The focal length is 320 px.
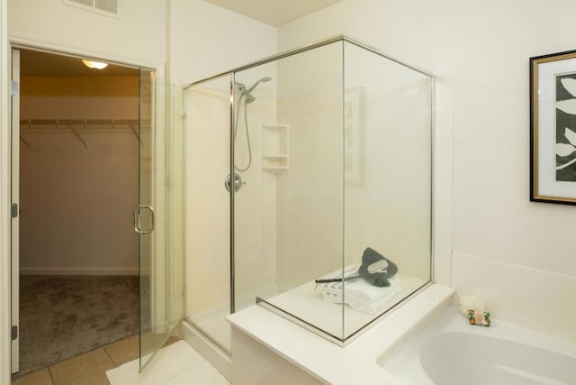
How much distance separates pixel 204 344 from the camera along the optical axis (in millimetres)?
2254

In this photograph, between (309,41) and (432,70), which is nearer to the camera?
(432,70)

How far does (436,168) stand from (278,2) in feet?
5.74

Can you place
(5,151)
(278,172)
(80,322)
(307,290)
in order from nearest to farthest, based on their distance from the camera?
(5,151)
(307,290)
(278,172)
(80,322)

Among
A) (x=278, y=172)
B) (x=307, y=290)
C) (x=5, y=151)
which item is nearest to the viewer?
(x=5, y=151)

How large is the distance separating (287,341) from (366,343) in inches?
14.1

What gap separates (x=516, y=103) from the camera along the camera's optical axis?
1.72 m

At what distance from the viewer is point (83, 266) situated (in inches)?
156

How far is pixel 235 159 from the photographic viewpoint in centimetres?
223

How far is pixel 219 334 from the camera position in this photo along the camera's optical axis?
2297 millimetres

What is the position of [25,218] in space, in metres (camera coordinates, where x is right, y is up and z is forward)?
(-3.17, -0.32, 3.92)

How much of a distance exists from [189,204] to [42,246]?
8.86 feet

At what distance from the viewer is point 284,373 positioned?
4.71 ft

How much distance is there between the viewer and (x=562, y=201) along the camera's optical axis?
1.59 meters

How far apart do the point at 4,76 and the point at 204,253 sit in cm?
174

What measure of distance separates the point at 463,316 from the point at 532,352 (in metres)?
0.33

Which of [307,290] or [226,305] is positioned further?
[226,305]

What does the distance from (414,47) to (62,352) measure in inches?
125

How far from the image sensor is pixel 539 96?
1.64 meters

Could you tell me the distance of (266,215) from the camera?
2291 mm

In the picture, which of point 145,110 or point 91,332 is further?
point 91,332

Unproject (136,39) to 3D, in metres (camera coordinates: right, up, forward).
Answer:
(-1.07, 1.08, 2.29)

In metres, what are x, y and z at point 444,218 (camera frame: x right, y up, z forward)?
(0.97, -0.16, 2.02)
